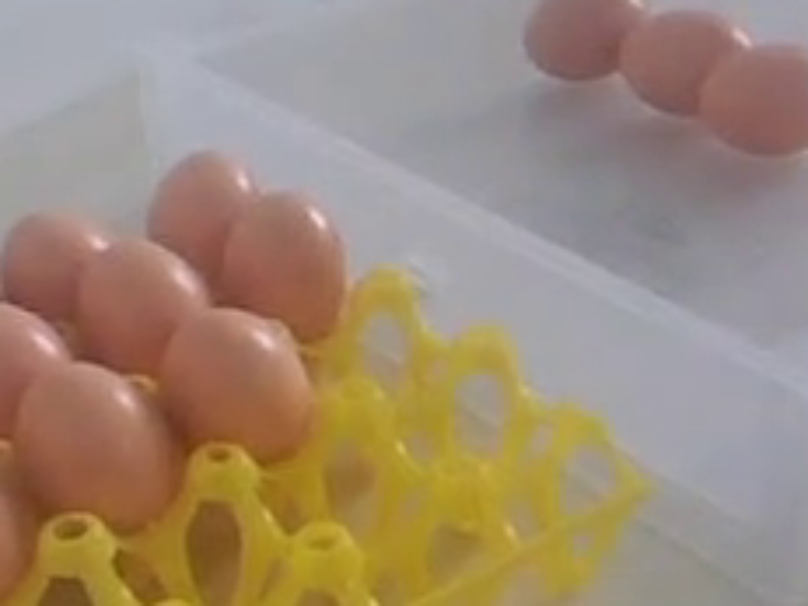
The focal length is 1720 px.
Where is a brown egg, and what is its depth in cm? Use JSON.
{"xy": [575, 29], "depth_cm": 65.0}
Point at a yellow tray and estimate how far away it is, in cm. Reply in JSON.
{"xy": [442, 485], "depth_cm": 39.6}
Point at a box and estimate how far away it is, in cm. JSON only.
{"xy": [529, 169], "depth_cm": 60.6}
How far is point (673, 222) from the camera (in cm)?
56.7
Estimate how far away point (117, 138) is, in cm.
65.0
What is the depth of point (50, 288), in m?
0.44
